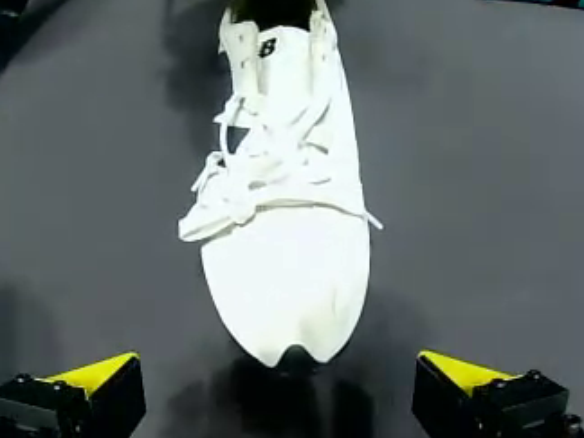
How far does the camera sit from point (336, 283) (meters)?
0.187 m.

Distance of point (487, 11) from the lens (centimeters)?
36.1 cm.

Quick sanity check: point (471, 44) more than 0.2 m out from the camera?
Yes.

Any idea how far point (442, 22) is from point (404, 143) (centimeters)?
17.8 cm.

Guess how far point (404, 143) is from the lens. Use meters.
0.291 m.

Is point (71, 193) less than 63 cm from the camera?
Yes.

